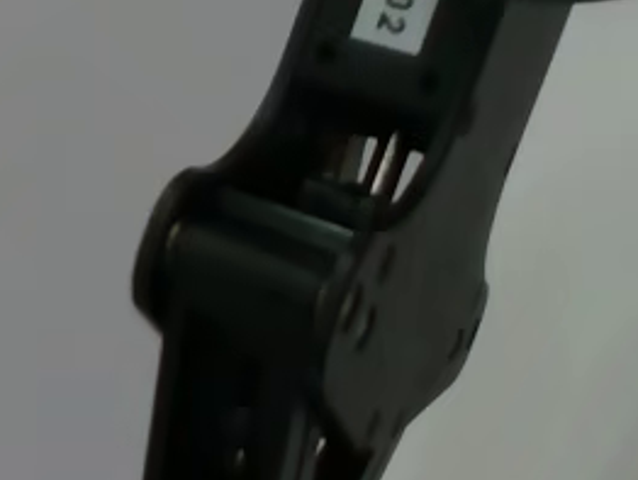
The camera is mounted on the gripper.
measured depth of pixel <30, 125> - 478 mm
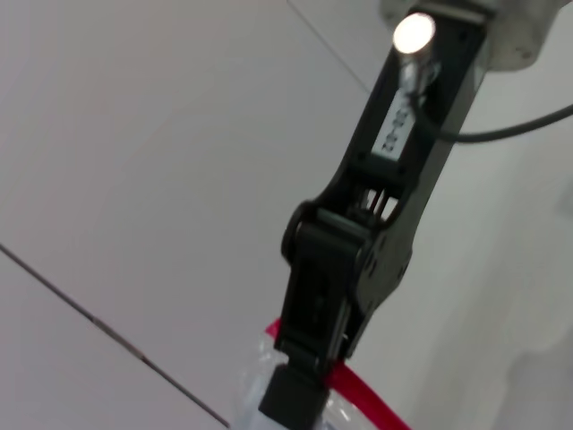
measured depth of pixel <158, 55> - 460 mm
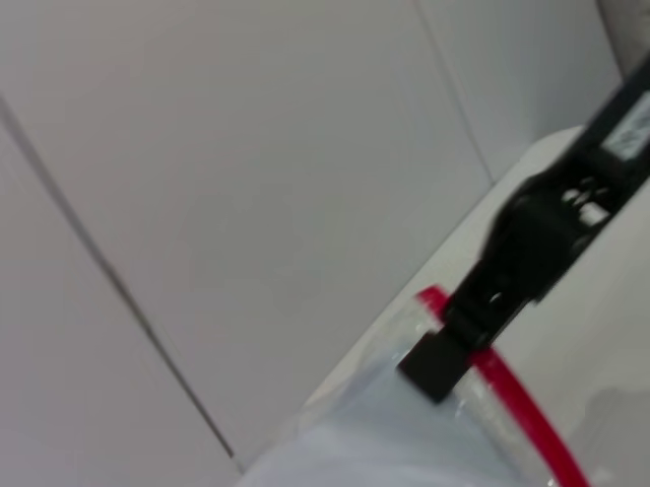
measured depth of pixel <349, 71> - 475 mm
